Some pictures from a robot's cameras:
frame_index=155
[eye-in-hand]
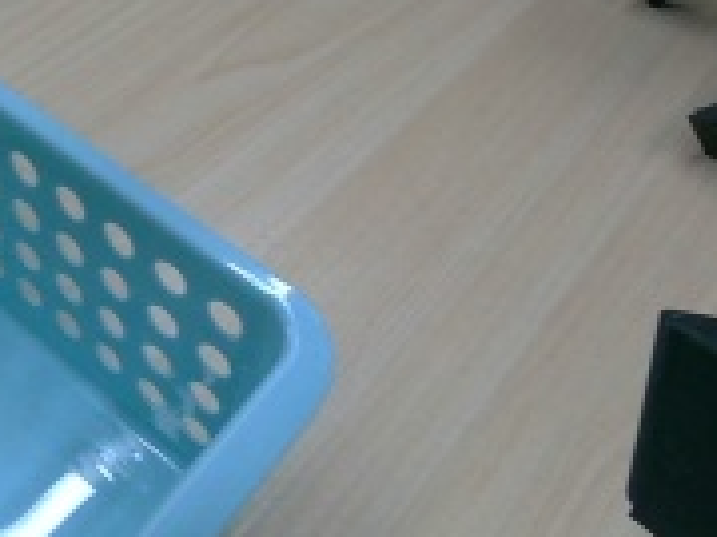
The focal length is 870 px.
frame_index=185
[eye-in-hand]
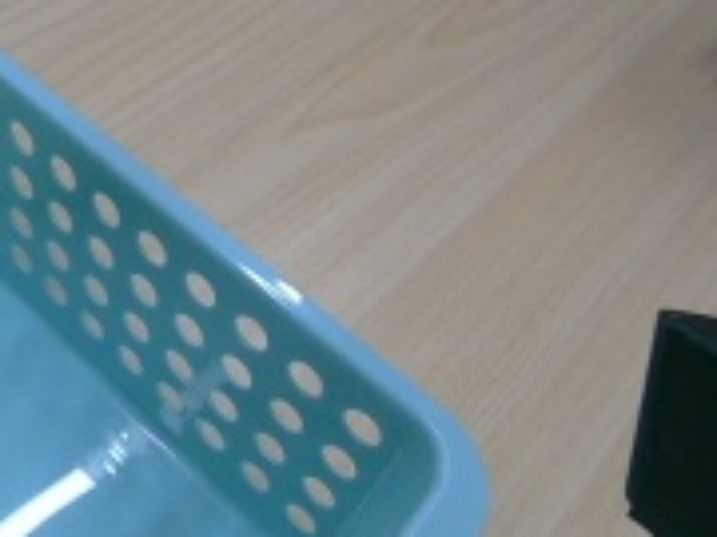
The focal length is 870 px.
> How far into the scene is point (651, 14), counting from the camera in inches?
17.2 inches.
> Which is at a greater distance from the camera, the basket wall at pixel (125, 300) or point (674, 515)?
The basket wall at pixel (125, 300).
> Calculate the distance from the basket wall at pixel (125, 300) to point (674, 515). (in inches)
5.8 inches.
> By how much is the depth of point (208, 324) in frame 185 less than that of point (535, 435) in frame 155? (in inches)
2.8 inches.
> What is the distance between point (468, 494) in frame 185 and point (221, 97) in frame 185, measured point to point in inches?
8.3 inches.
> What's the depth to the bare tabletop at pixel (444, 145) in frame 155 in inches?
13.1 inches.
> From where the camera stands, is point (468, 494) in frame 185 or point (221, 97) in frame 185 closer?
Point (468, 494) in frame 185.
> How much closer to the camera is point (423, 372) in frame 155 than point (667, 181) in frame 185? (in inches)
3.9 inches.
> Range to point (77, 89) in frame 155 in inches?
12.2 inches.
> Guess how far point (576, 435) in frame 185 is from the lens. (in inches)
11.0 inches.
